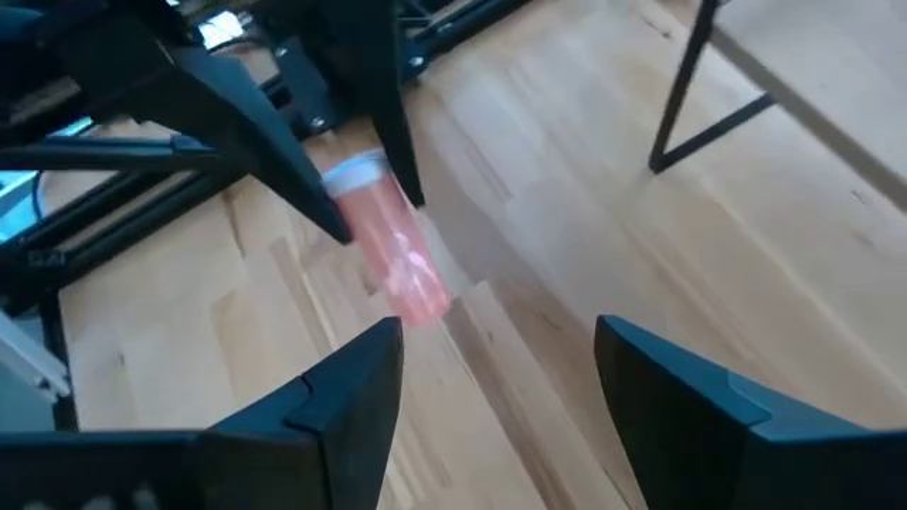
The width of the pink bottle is 2 cm.
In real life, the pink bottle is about 6 cm long.
